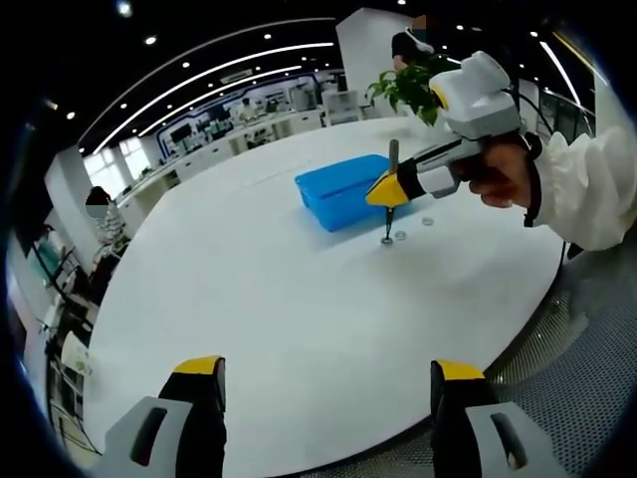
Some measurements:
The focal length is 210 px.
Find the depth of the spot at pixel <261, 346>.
About 18.5 cm from the camera.
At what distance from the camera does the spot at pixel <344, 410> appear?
Roughly 13.3 cm from the viewpoint.
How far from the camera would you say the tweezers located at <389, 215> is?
I'd say 22.4 cm.
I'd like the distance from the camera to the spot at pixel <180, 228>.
The spot at pixel <180, 228> sits about 41.8 cm away.
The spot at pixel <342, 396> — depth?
It's about 14.2 cm away.
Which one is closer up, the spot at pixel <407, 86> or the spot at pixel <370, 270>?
the spot at pixel <370, 270>
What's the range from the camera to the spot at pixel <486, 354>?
About 13.6 cm from the camera.
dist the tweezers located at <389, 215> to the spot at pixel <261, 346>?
Looks like 19.2 cm.
